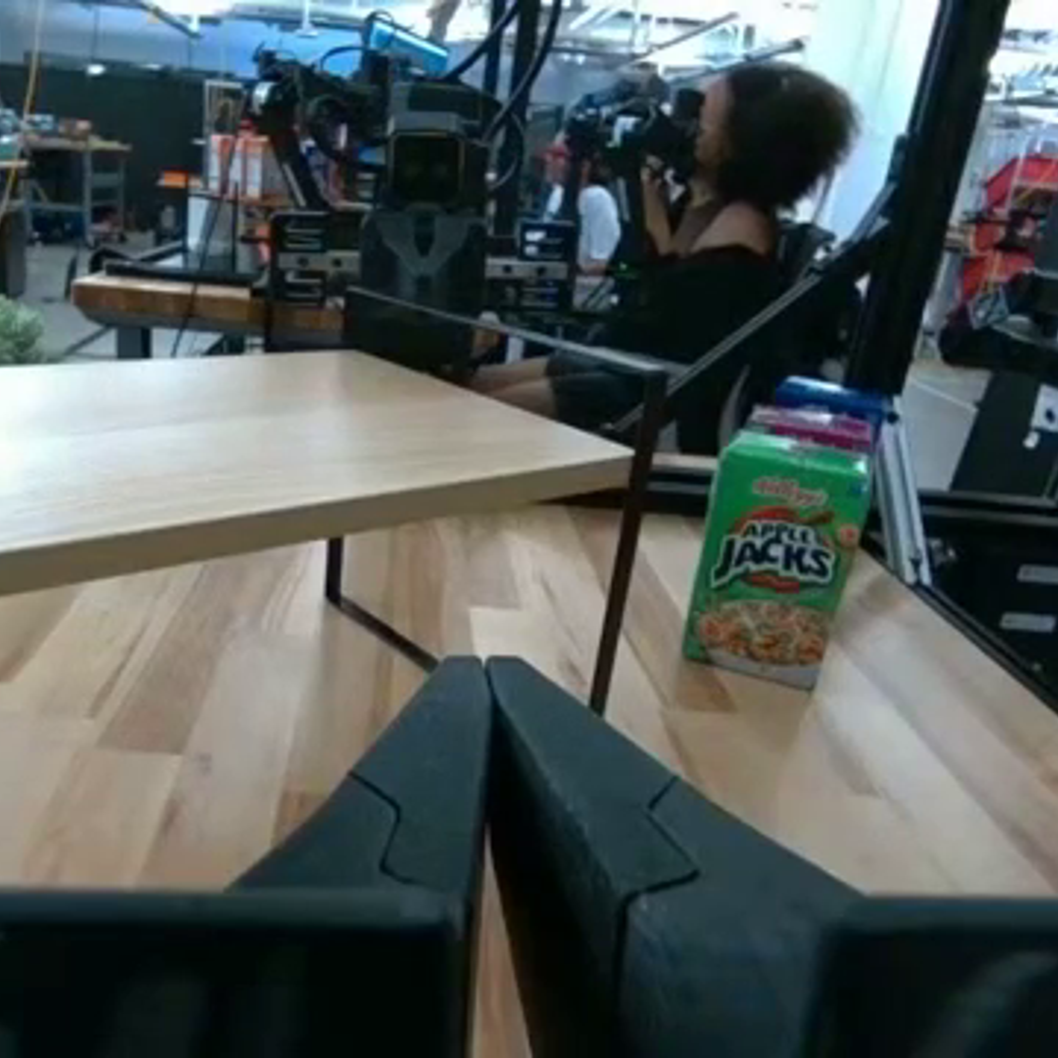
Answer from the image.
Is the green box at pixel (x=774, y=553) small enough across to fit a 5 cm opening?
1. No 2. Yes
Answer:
1.
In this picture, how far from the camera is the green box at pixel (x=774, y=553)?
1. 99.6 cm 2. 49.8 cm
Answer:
2.
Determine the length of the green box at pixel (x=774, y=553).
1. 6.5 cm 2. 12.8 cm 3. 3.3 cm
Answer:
2.
